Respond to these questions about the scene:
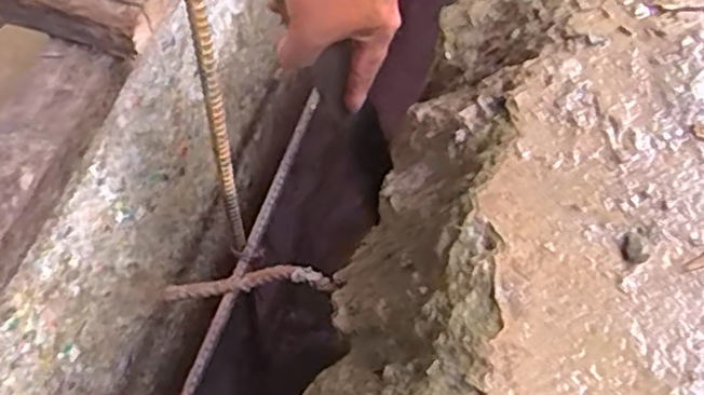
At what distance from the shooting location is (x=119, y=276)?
575mm

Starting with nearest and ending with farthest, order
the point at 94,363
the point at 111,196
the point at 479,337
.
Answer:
the point at 479,337 < the point at 111,196 < the point at 94,363

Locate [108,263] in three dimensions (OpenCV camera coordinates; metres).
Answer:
(-0.191, 0.052, 0.550)

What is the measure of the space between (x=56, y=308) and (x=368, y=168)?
0.277 metres

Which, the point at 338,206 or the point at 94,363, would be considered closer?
the point at 94,363

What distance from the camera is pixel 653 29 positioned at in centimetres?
40.9

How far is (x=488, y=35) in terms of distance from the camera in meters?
0.485

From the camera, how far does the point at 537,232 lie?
35.2 cm

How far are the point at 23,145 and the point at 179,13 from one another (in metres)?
0.167

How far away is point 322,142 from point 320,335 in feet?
0.783

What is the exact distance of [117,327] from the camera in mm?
598

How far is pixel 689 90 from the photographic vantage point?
1.264 feet

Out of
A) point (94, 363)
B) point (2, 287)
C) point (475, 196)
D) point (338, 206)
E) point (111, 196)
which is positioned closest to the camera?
point (475, 196)

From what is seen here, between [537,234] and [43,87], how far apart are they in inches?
12.62

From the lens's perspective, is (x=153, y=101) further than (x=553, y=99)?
Yes

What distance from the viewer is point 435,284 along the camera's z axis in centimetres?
36.3

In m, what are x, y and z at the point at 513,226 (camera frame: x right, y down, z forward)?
(0.081, 0.014, 0.354)

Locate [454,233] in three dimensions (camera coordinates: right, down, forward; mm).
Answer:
(53, 19, 364)

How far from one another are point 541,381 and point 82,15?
1.140 ft

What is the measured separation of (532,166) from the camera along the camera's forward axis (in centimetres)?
37.1

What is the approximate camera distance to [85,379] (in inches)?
22.27

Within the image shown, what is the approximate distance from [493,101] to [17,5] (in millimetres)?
304

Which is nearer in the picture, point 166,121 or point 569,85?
point 569,85
